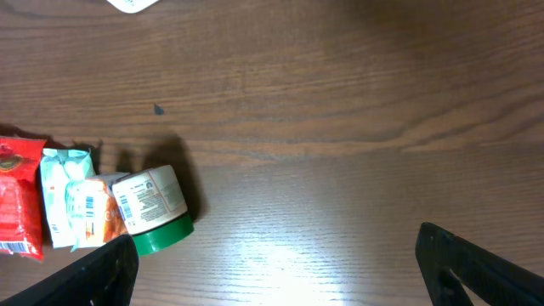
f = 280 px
If this photo were cropped to just its left half, would most of the red snack bag at (19, 150) survive the crop? Format: JSON -> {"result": "yes"}
If the camera pans steadily, which direction, left or right, makes the pale green packet at (66, 164) drop out of view soonest? Format: JSON -> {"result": "right"}
For a narrow frame that holds only half the photo, right or left, which half should go in so the pale green packet at (66, 164) is excluded? Format: JSON -> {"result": "right"}
